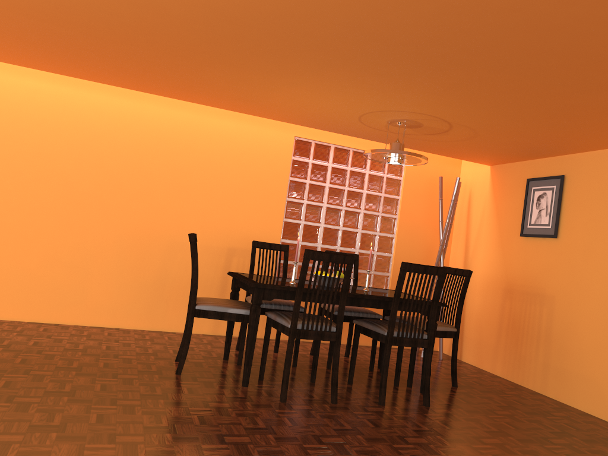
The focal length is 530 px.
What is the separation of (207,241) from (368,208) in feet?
4.78

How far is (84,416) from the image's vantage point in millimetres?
2169

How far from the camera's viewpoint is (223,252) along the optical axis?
14.0ft

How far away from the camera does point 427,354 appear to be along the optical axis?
3029 mm

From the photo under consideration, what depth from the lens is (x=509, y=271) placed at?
4183mm

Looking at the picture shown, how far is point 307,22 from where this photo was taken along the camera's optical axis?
2.13 metres

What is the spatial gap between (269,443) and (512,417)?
63.4 inches

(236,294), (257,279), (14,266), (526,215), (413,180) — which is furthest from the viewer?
(413,180)

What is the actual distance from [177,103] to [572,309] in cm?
324

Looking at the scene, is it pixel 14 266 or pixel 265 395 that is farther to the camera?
pixel 14 266

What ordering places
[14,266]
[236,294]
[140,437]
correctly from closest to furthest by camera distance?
[140,437], [236,294], [14,266]

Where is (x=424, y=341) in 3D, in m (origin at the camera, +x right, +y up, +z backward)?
(0.69, -0.65, -3.02)

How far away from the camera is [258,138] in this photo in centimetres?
434

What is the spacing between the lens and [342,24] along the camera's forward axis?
211 cm

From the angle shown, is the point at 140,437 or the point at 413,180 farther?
the point at 413,180

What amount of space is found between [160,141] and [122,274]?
3.47ft

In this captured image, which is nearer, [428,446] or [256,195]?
[428,446]

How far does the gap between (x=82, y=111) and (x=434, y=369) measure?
10.8 ft

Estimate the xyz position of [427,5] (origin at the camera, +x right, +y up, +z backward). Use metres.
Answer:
(0.43, 0.78, -1.85)

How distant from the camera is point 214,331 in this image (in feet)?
13.9

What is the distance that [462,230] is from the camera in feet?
15.9

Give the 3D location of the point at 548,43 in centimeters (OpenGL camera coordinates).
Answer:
(94, 71, -202)

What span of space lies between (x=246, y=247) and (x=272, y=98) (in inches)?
55.4
